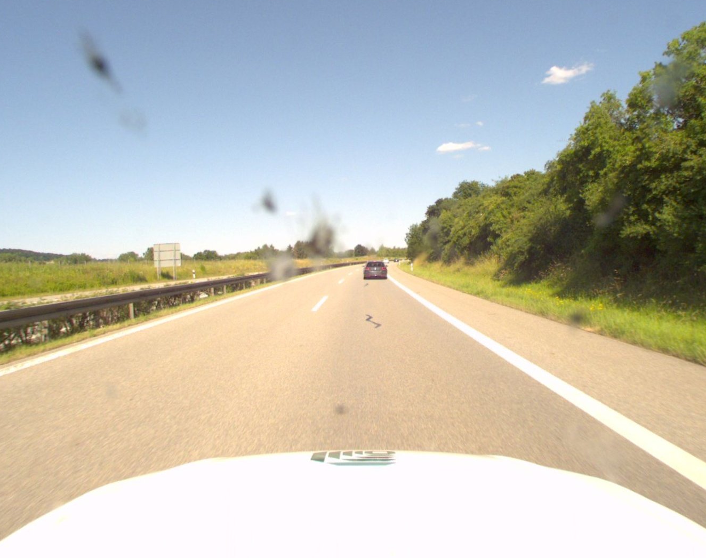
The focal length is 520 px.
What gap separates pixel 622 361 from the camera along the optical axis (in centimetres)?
765

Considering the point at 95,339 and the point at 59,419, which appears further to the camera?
the point at 95,339

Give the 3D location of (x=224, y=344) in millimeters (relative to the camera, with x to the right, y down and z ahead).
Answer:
(-2366, 1164, 9487)

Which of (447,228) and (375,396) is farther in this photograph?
(447,228)

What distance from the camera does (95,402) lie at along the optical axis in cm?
569

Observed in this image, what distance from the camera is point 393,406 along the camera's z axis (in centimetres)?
546

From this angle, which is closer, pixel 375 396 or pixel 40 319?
pixel 375 396

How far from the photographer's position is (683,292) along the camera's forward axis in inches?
574

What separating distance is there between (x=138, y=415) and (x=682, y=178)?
1464 cm

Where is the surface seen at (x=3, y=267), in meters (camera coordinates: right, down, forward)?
(-25.38, -0.85, 37.17)

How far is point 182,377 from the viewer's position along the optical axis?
22.3 feet

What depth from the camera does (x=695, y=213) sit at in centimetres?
1264

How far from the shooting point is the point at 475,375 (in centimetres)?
684

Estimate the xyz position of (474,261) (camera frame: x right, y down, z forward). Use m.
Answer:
(10.65, -1.58, 45.78)

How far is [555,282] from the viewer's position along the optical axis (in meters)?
23.4

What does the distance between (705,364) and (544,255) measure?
1835cm

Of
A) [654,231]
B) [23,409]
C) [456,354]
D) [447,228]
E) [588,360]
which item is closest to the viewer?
[23,409]

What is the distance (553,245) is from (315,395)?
70.3 ft

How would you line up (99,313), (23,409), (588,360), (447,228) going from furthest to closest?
(447,228)
(99,313)
(588,360)
(23,409)

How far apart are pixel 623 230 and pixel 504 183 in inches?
1162

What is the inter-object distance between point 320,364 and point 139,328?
6136 mm

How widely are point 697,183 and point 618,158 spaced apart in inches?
233

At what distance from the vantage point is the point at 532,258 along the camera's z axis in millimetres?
25443
